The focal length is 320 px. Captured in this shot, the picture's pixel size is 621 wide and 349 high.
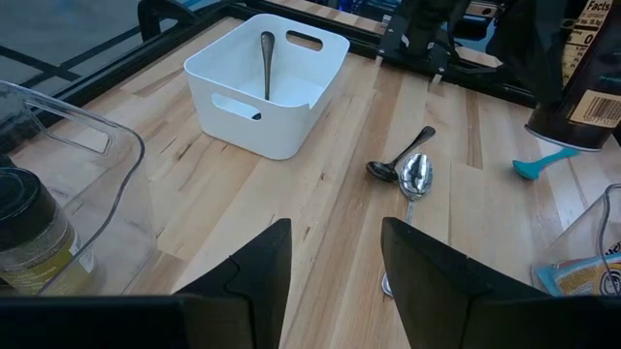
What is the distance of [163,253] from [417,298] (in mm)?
247

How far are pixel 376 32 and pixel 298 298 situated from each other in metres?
0.58

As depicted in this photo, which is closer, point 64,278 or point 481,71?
point 64,278

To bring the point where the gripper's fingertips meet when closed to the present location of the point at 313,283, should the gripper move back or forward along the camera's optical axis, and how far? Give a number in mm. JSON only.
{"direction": "forward", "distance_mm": 162}

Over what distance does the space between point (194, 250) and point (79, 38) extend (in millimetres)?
2479

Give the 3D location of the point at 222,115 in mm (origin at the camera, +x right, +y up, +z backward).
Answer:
(-97, 67, -340)

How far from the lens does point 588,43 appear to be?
19.7 cm

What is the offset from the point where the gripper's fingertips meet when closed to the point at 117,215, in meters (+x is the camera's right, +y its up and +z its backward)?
(-0.132, -0.005, -0.086)

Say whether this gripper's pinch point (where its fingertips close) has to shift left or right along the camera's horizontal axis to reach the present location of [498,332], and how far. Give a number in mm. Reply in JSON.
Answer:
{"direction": "right", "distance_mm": 20}

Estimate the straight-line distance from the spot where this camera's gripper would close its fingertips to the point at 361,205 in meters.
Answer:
0.23

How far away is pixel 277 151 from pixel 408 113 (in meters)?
0.23

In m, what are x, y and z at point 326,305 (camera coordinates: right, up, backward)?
(0.012, -0.106, -0.260)

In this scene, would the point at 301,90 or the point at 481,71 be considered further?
the point at 481,71

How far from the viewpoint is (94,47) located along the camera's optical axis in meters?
2.00

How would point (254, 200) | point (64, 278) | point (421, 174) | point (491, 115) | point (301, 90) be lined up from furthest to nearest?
1. point (491, 115)
2. point (301, 90)
3. point (421, 174)
4. point (254, 200)
5. point (64, 278)

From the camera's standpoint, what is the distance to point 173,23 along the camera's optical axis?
0.54 metres

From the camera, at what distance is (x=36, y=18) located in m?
2.12

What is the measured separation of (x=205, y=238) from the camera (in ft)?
0.93

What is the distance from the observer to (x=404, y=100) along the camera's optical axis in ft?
1.63

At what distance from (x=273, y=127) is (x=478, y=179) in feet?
0.88

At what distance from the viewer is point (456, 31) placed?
0.27m

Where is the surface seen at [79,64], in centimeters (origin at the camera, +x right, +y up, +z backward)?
(-139.2, 67.6, -185.4)

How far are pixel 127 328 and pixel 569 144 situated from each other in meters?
0.27

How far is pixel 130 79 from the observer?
0.43 meters

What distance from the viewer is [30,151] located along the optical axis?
0.32 metres

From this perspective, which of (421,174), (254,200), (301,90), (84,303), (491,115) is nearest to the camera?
(84,303)

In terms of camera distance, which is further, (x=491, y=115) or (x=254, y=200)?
(x=491, y=115)
